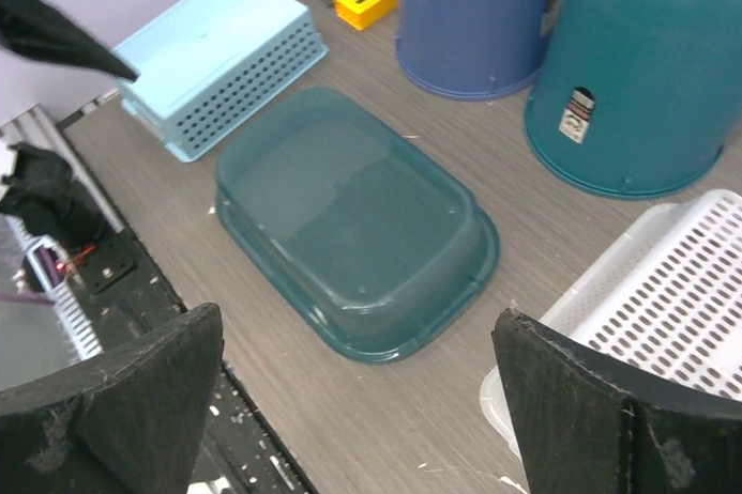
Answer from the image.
**Question:** What's the spacing between the jaw tips and the container at (361, 229)? Round it. Tell me briefly.
**Answer:** I estimate 14 in.

